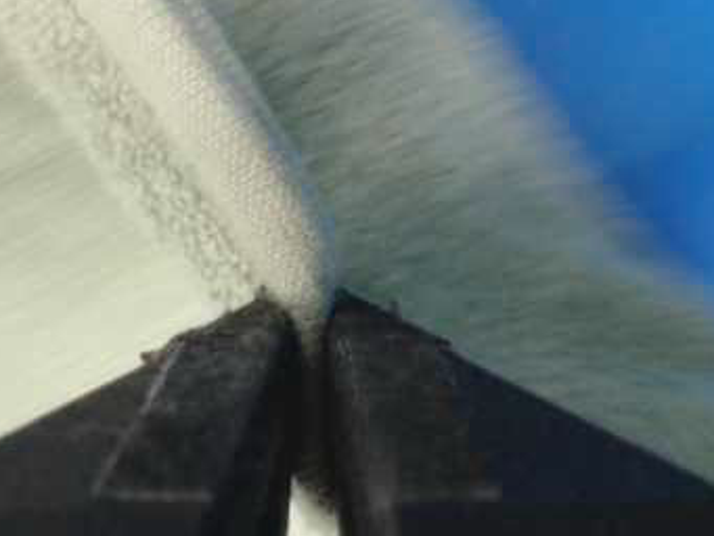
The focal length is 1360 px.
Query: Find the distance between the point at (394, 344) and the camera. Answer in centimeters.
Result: 12.8cm
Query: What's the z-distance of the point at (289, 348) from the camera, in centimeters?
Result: 13.4cm
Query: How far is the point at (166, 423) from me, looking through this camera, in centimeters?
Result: 10.5cm
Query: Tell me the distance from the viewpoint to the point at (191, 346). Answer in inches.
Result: 5.0in
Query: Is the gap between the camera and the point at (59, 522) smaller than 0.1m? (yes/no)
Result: yes
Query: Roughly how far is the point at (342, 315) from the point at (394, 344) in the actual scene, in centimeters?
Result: 1.2cm
